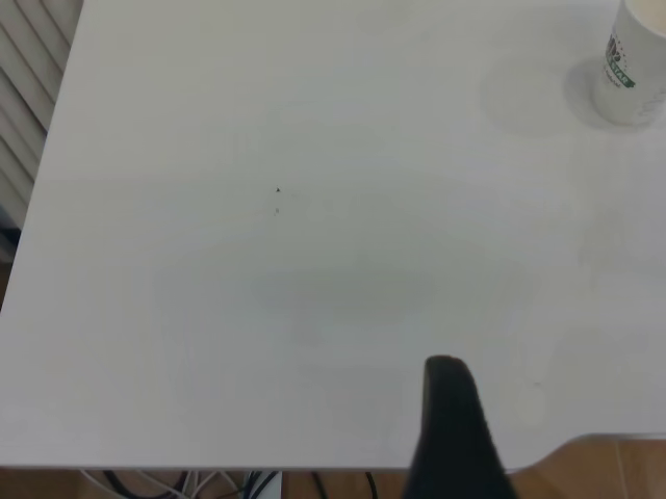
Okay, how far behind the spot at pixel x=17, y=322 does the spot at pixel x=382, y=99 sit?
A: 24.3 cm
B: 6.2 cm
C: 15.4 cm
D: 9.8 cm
D
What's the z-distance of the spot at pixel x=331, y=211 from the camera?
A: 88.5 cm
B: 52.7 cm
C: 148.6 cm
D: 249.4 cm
B
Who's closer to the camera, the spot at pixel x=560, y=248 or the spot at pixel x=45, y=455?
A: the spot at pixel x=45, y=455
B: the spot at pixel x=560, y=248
A
